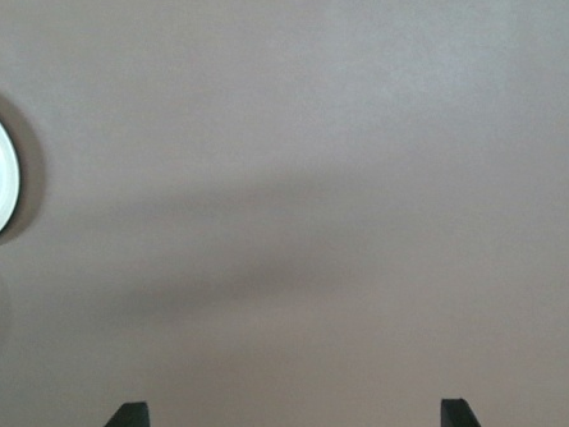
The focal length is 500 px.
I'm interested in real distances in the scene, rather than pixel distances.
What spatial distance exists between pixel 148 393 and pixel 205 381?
0.076m

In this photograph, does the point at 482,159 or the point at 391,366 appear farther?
the point at 391,366

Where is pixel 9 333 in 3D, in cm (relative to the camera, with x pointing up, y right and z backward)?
(-15.1, -34.3, -64.5)

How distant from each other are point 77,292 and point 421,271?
0.417 metres

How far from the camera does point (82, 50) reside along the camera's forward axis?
564mm

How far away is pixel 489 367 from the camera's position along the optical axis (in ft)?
1.919

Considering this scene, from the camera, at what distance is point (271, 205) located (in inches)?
22.64

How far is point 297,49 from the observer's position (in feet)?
1.764

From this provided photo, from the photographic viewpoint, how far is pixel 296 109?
1.806 feet

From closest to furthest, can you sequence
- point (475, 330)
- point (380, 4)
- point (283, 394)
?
point (380, 4)
point (475, 330)
point (283, 394)

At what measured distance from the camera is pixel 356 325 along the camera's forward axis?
1.945 feet

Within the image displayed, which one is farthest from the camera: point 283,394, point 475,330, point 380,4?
point 283,394

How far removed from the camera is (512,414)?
0.594m

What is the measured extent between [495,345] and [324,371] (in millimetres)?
213

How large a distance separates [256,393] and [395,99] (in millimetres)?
396

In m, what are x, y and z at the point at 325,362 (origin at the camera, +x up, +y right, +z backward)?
(-0.185, 0.051, -0.607)

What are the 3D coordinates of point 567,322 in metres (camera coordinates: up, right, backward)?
(-0.132, 0.341, -0.563)

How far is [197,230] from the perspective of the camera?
59.1 centimetres

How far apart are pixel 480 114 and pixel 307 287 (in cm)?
27.8

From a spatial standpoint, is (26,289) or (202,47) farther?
(26,289)

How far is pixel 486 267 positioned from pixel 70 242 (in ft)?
1.620

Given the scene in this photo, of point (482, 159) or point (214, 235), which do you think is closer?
point (482, 159)

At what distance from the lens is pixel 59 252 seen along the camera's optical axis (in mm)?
616
